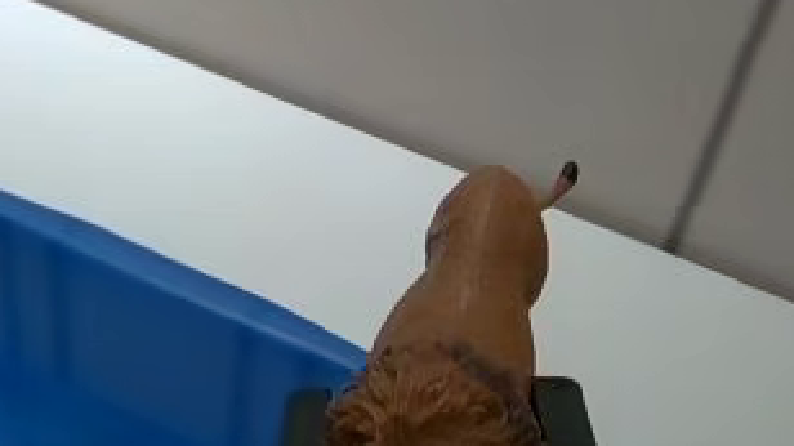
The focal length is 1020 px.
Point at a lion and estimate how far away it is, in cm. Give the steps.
Location: (452, 367)
Opposite edges: (362, 374), (528, 400)
Size in pixels = √((528 − 362)² + (400 − 374)²) = 168 px
True size ≈ 2.6 cm
Depth = focal length × true size ÷ size in pixels = 1020 × 2.6 ÷ 168 = 15.8 cm
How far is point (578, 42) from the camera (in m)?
0.496
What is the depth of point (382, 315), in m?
0.445
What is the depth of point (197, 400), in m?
0.354
